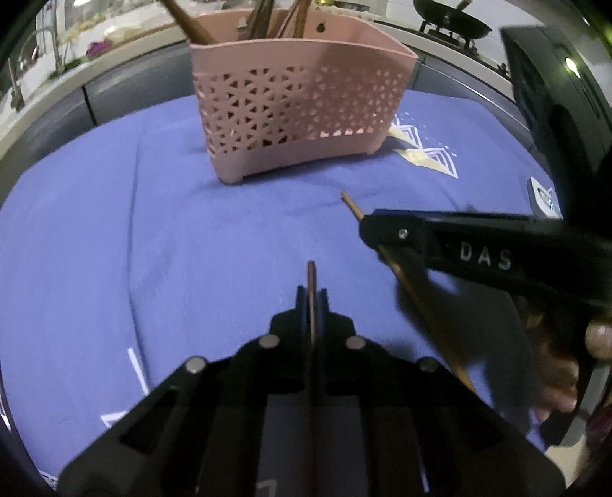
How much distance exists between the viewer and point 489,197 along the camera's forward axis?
208mm

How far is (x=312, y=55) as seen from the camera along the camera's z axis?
104 mm

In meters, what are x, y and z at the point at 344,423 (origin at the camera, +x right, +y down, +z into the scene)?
(0.017, 0.093, 0.093)

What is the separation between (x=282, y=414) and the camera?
0.096 metres

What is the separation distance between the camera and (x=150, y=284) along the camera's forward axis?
0.119 m

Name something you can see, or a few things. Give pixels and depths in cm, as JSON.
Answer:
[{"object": "blue cloth", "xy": [153, 249], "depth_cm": 13.1}, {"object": "brown chopstick", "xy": [311, 279], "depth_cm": 13.0}]

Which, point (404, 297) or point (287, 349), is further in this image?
point (404, 297)

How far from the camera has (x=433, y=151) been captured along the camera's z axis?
0.234 m

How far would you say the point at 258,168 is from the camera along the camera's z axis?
0.544 feet

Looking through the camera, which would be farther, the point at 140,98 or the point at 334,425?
the point at 140,98

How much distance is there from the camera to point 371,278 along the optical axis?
0.141 meters

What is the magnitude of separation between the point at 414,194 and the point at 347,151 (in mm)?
68

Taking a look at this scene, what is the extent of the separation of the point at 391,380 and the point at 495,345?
0.425 feet

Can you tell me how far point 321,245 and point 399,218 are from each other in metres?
0.052

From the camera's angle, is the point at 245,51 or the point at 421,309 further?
the point at 421,309

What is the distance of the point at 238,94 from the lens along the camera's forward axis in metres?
0.110

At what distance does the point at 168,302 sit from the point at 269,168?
117 mm

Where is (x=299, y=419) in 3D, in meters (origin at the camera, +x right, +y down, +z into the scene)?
(-0.005, 0.089, 0.094)
